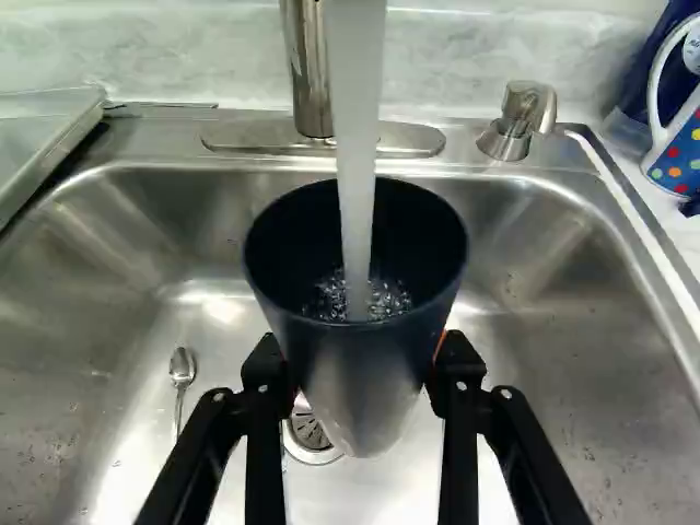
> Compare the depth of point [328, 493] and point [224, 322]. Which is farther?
point [224, 322]
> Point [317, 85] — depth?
21.8 centimeters
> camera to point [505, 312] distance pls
35.4 centimeters
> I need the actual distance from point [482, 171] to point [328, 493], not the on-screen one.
39.3 centimeters
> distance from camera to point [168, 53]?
28.6 centimeters
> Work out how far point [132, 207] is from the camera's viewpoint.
29.6 centimeters
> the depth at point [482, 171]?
26.4 centimeters
